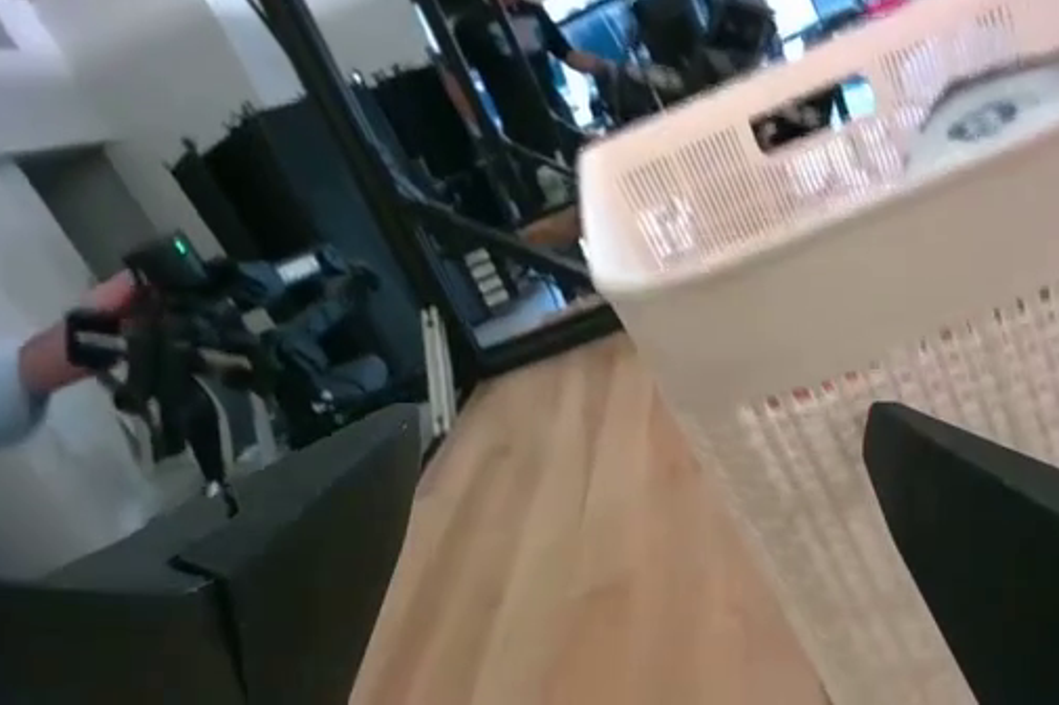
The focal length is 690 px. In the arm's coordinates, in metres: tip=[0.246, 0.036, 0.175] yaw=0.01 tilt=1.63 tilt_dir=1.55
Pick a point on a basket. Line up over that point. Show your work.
Basket: at (936, 265)
Going straight down, the gripper lands: below the image
Offset right in the image ≈ 0.053 m
Offset up in the image ≈ 0.009 m
Image right, in the arm's axes = (cos(yaw), sin(yaw)) = (cos(0.01), sin(0.01)) = (1.000, 0.010)
Image up, in the arm's axes = (-sin(yaw), cos(yaw)) = (-0.010, 1.000)
Move = offset right × image right + offset up × image up = 0.053 × (1.000, 0.010) + 0.009 × (-0.010, 1.000) = (0.053, 0.010) m
Target = tip + move = (0.246, 0.036) + (0.053, 0.010) = (0.299, 0.046) m
Length of the move = √(0.053² + 0.010²) = 0.054 m
Lined up before moving (within 0.02 m)? 0.054 ≥ 0.02, so no
